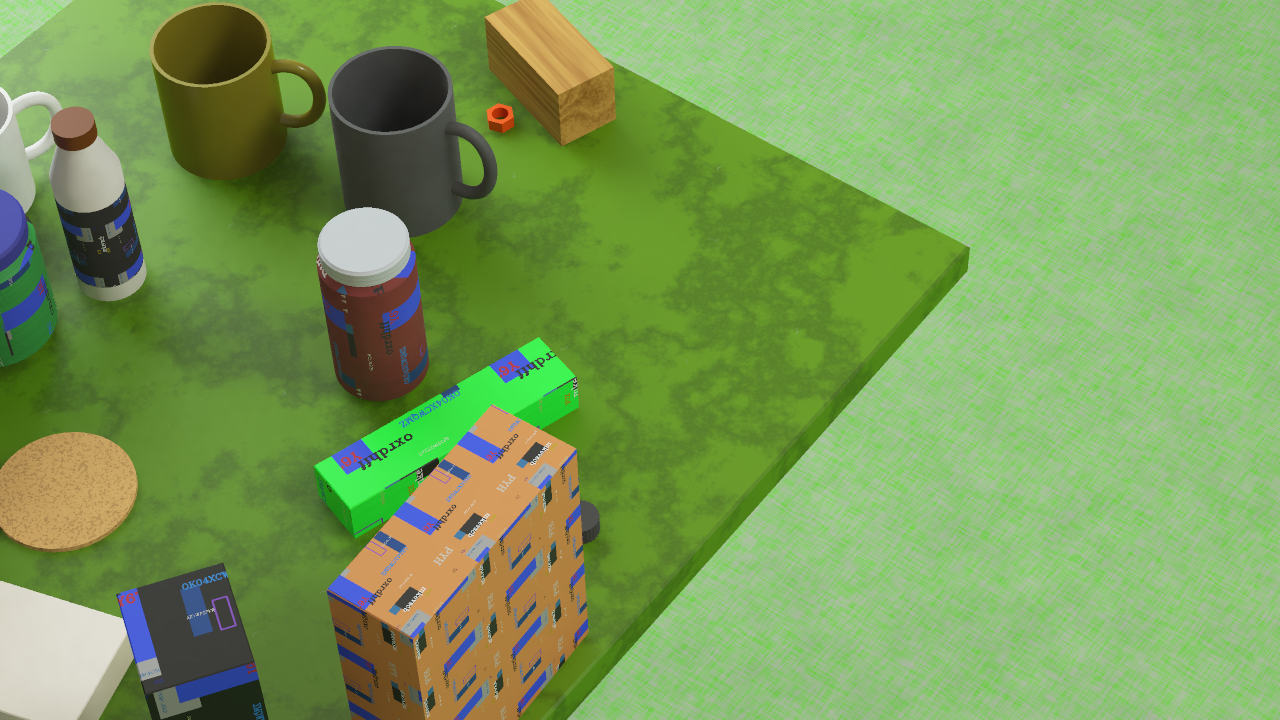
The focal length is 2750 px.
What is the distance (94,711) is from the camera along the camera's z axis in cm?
175.2

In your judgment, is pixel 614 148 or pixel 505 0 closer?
pixel 614 148

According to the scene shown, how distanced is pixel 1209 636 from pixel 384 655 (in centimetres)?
126.7

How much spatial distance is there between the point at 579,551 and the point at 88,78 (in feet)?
2.170

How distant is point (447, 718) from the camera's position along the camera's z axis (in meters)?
1.653

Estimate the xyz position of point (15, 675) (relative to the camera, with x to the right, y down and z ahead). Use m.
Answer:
(-0.398, 0.201, 1.751)

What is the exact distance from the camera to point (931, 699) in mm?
2612

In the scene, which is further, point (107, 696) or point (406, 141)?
point (406, 141)

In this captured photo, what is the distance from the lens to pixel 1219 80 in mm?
3124

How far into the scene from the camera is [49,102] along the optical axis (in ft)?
6.644

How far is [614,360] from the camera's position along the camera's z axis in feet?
6.369

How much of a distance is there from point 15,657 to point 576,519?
379 mm

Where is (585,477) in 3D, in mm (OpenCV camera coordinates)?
(-37, 80, 1877)

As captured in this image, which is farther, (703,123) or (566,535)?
(703,123)

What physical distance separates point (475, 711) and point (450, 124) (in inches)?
18.61

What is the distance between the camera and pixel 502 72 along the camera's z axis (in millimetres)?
2108

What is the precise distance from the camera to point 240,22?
204.8 cm

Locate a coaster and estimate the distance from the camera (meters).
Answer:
[66,491], 1.874 meters

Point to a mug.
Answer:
(232, 110)
